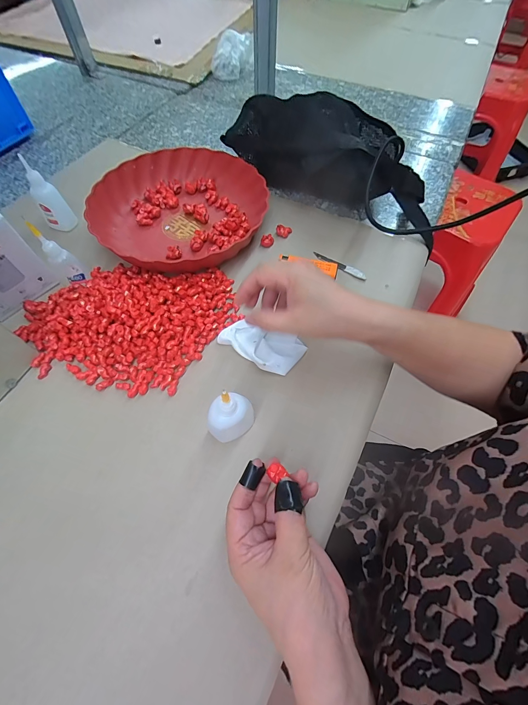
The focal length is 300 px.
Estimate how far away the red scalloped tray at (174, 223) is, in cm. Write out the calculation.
Endpoints: (83, 210), (266, 210)
Actual span ≈ 27.1 cm
Span in pixels = 266 − 83 = 183 px
Depth = focal length × actual span ÷ span in pixels = 300 × 27.1 ÷ 183 = 44.4 cm
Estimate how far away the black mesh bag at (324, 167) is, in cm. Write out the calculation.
Endpoints: (220, 136), (425, 190)
Actual span ≈ 31.4 cm
Span in pixels = √((425 − 220)² + (190 − 136)²) = 212 px
Depth = focal length × actual span ÷ span in pixels = 300 × 31.4 ÷ 212 = 44.4 cm
